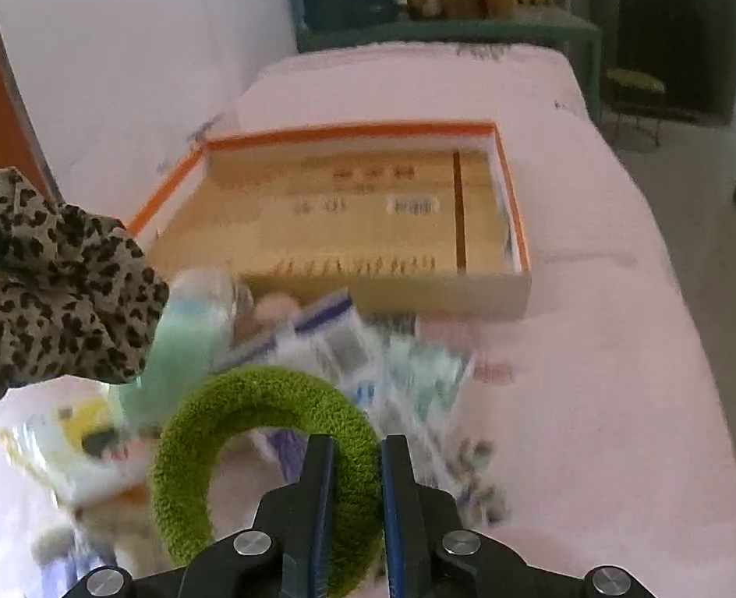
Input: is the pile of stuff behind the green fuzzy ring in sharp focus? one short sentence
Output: No, the pile looks blurry and smeared.
Input: Identify the one closer to the camera: the surface at [117, 534] or the green scrunchie near [213, 429]. Use a full sentence.
Output: Of the surface at [117, 534] and the green scrunchie near [213, 429], the one in front from the camera's view is the green scrunchie near [213, 429].
Input: Estimate the real-world distance between the surface at [613, 398] and the green scrunchie near [213, 429]. Reply in plain English.
Output: Straight-line distance, the surface at [613, 398] to the green scrunchie near [213, 429]: 19.9 cm.
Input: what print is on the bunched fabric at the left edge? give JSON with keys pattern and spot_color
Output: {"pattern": "leopard print", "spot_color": "black"}
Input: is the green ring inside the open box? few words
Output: No, it's at the gripper.
